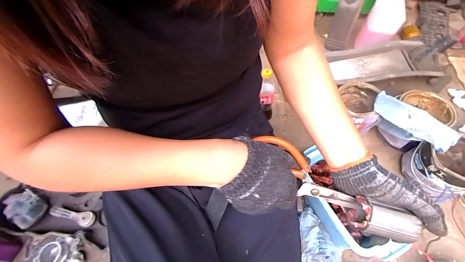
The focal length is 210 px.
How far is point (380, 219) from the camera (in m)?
0.265
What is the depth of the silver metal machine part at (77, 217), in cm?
59.4
